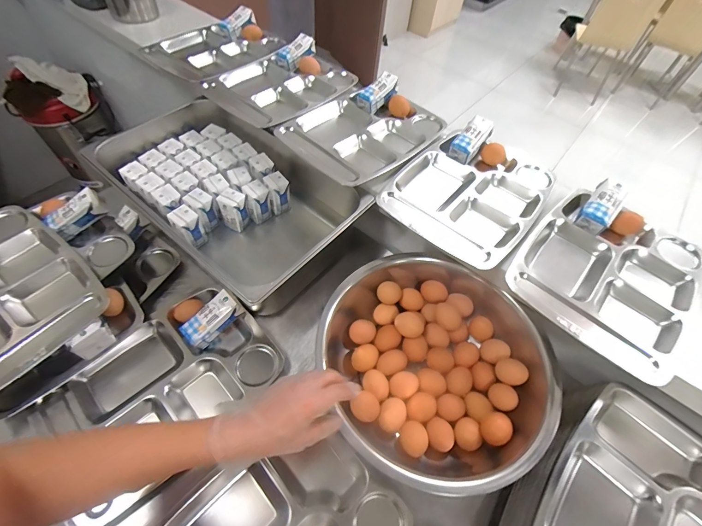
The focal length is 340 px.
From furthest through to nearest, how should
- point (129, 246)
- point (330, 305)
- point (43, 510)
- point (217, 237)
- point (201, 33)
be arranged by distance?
point (201, 33) → point (217, 237) → point (129, 246) → point (330, 305) → point (43, 510)

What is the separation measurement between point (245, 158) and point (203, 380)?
18.67 inches

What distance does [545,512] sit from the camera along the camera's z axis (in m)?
0.43

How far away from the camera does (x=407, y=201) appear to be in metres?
0.63

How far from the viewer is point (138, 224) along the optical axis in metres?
0.68

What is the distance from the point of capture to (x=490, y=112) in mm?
2523

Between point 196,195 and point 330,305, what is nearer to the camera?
point 330,305

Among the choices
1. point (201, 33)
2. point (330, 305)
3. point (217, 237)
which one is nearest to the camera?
point (330, 305)

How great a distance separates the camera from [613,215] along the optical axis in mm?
590

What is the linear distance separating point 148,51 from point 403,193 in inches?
29.07

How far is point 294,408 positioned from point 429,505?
0.961ft

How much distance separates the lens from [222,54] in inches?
34.38

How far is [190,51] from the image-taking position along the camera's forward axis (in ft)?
2.89

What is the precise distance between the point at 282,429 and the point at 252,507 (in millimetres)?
219

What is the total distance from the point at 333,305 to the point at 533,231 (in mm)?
374

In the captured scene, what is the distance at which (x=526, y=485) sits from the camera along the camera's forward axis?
48.3cm

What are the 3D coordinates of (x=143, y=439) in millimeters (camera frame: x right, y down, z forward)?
(-203, 173, 330)

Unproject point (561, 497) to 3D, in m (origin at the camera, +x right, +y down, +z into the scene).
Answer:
(0.284, 0.317, 0.455)

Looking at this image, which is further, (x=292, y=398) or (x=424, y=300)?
(x=424, y=300)

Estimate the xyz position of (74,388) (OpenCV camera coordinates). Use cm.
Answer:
(-44.4, 20.2, 54.3)

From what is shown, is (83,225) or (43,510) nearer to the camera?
(43,510)

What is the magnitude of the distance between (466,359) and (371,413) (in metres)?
0.19

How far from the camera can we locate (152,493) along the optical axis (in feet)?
1.59
